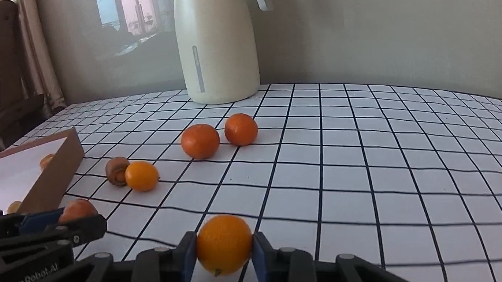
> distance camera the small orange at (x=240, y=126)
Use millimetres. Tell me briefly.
Roughly 300 mm from the viewpoint.
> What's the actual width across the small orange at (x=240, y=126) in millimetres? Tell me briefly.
My estimate is 37 mm.
